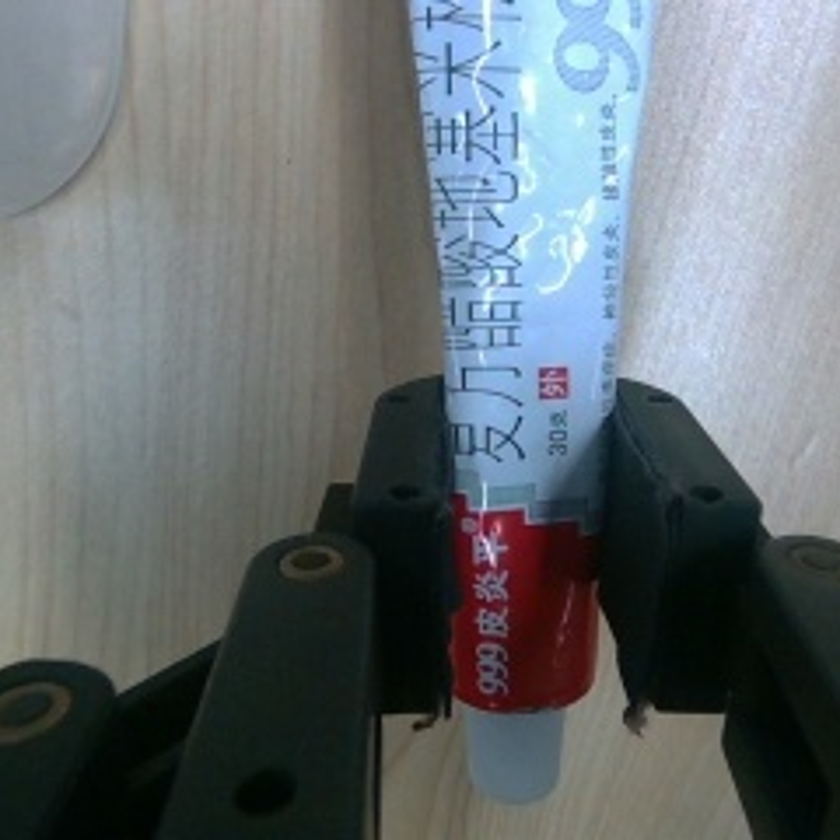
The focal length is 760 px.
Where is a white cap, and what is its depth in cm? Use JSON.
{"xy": [516, 740], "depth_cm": 8.7}
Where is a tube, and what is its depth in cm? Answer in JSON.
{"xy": [530, 64], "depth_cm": 6.7}
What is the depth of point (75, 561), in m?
0.139
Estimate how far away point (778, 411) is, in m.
0.125
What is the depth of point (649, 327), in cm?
12.1
